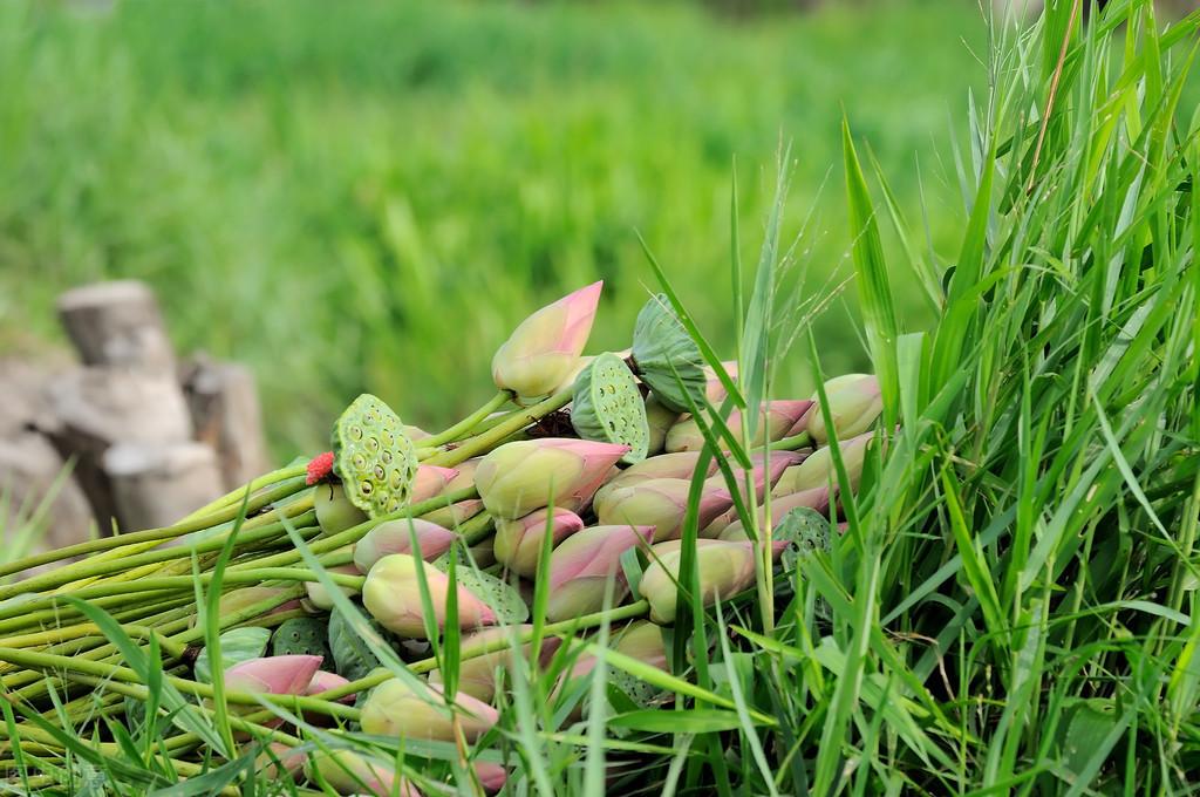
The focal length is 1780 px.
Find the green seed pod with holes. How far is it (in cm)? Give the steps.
Position in the image: (373, 456)
Endpoints: (361, 395), (387, 513)
Size in pixels = sqrt((387 - 361)^2 + (513 - 395)^2) = 121 px
Physical size: about 7.7 cm
Depth = focal length * physical size / size in pixels = 1780 * 7.7 / 121 = 113.3 cm
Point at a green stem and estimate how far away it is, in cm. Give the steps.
Position in the image: (500, 431)
Endpoints: (427, 463), (571, 394)
Size in pixels = sqrt((571 - 427)^2 + (463 - 394)^2) = 160 px
Physical size: about 10.7 cm
Depth = focal length * physical size / size in pixels = 1780 * 10.7 / 160 = 119.0 cm
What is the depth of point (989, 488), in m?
1.078
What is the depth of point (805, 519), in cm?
111.8
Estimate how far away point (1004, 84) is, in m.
1.122
